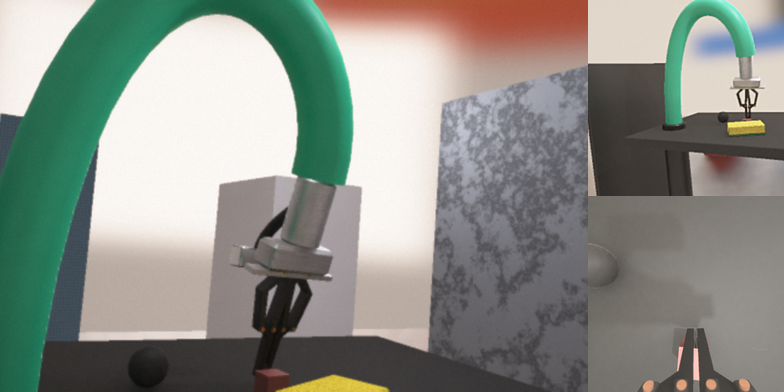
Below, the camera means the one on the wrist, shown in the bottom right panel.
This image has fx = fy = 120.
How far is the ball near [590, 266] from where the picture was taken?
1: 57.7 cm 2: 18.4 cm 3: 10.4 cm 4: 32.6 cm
3
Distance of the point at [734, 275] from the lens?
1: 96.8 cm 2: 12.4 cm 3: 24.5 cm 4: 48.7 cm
2
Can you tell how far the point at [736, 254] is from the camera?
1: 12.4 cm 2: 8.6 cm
1
